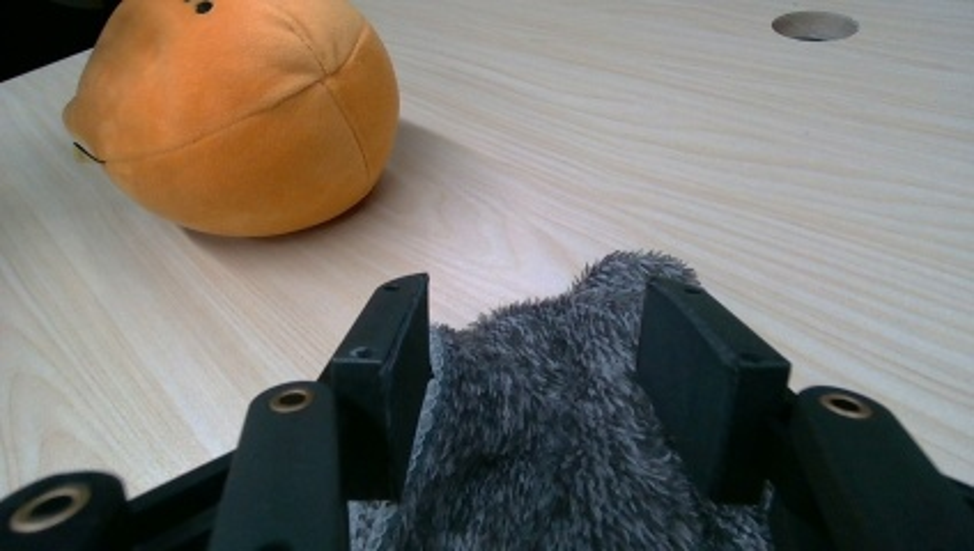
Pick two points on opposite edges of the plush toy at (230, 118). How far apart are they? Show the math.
Actual span ≈ 13.2 cm
Opposite edges: (65, 118), (396, 118)
Span in pixels = 396 − 65 = 331 px
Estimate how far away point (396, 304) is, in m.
0.091
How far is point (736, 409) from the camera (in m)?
0.070
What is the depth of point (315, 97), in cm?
18.7
